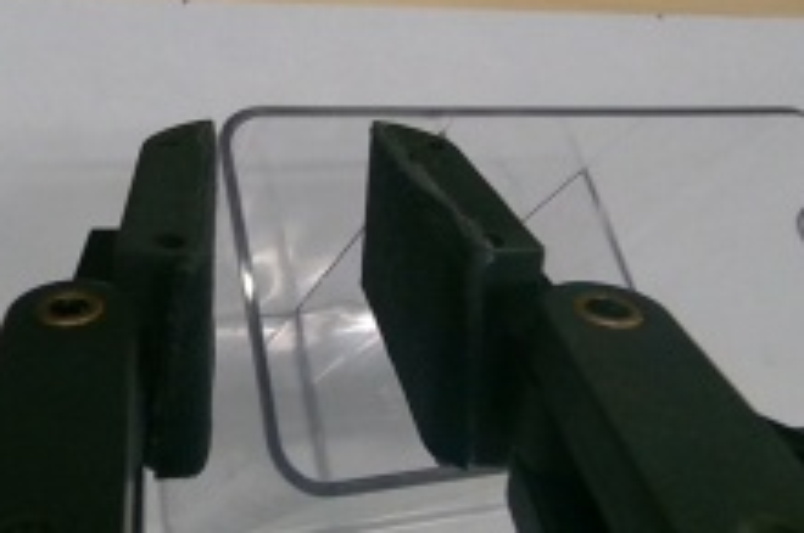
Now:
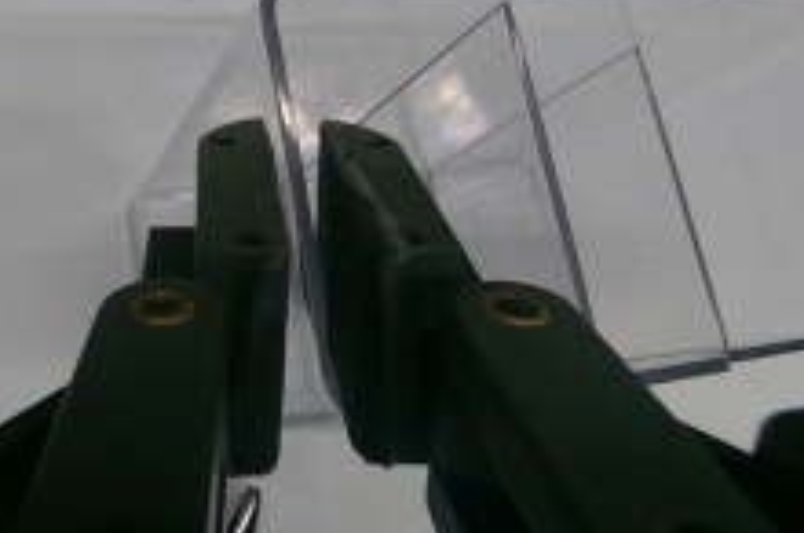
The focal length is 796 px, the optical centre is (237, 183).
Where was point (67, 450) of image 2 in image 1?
on the gripper
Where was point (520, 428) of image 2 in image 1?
on the gripper
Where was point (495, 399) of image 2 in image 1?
on the gripper
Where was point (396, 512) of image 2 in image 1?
out of view
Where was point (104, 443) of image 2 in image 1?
on the gripper
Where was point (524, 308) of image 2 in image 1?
on the gripper
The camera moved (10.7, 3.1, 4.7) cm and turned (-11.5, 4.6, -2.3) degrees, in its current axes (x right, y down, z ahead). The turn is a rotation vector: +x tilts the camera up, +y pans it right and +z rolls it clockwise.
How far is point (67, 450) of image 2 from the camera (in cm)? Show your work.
Same point in image 1: it moves with the camera, so can't triangulate
Depth by eye ≈ 5.8 cm
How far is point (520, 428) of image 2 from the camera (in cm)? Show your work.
Same point in image 1: it moves with the camera, so can't triangulate
Depth by eye ≈ 6.0 cm
